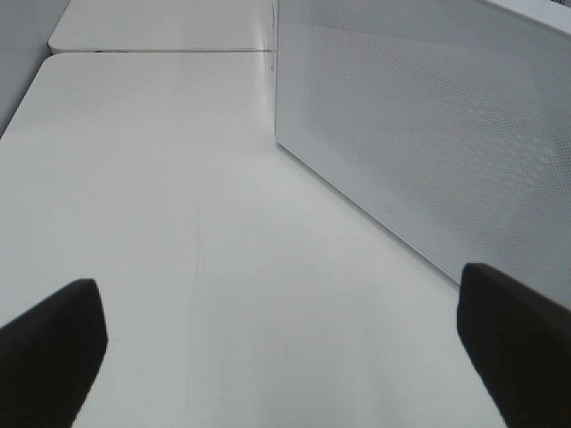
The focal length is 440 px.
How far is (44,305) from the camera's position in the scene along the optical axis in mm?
101

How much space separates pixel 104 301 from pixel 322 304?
0.201 meters

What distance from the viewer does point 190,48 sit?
2.310 feet

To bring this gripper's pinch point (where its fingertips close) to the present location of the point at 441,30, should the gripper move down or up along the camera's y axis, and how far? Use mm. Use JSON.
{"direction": "up", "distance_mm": 144}

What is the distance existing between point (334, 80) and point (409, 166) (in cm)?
10.6

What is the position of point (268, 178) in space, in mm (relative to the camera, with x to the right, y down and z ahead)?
(-17, -19, 518)

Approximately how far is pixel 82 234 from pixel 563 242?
43.1cm

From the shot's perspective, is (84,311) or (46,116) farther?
(46,116)

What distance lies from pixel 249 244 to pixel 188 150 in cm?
16.4

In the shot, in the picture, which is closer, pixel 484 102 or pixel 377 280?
pixel 484 102

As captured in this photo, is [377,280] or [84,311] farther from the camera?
[377,280]

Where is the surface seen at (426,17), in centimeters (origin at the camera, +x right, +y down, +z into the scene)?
(9.9, -12.3, 30.8)

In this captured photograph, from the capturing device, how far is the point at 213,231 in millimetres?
466

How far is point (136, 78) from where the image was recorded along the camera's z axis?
64.7 cm

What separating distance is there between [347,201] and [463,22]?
244mm

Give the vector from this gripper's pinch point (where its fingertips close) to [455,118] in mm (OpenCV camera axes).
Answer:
(127, -88, 208)

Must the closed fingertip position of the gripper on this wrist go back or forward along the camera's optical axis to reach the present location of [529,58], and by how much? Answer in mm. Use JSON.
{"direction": "forward", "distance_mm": 148}

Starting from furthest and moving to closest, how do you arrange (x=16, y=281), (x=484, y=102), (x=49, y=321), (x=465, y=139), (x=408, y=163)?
(x=16, y=281) > (x=408, y=163) > (x=465, y=139) > (x=484, y=102) > (x=49, y=321)

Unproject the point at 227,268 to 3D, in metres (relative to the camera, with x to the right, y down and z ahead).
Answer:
(-0.056, 0.074, 0.436)

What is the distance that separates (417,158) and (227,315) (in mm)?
220

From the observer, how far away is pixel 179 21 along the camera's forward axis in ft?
2.493

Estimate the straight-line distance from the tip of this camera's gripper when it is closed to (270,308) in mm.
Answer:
297

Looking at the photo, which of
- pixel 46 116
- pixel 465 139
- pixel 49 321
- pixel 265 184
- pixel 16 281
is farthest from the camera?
pixel 46 116

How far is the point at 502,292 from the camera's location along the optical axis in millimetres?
101

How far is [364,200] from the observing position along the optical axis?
467 millimetres

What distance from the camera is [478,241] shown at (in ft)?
1.215

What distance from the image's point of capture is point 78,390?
0.350ft
